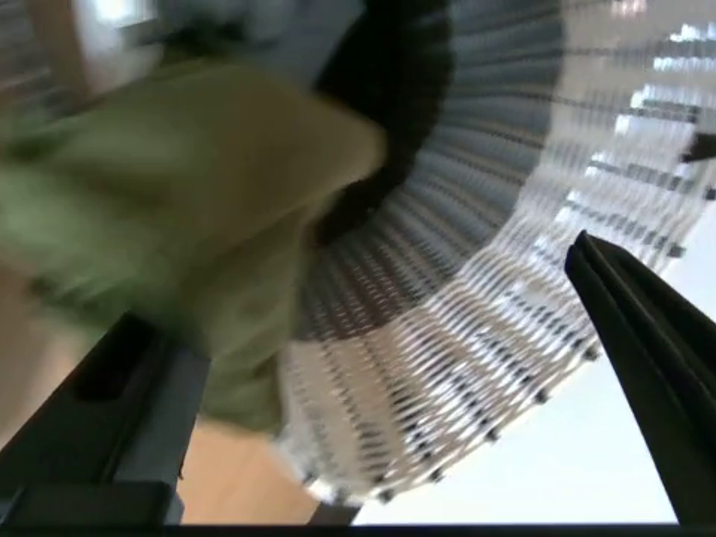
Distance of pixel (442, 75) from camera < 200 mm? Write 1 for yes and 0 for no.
0

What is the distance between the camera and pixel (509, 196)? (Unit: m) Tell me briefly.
Measured from the camera, pixel (509, 196) is 0.437 m away.

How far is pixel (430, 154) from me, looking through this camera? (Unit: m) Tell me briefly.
From where the picture was taken, pixel (430, 154) is about 0.522 m away.

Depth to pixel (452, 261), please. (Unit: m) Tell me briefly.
Pixel (452, 261) is at a depth of 0.442 m.

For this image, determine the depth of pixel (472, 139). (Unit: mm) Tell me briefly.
The camera is separated from pixel (472, 139) by 486 mm.

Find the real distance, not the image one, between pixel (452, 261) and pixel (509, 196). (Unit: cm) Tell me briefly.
The straight-line distance between pixel (452, 261) and pixel (509, 196) is 7.8 cm.

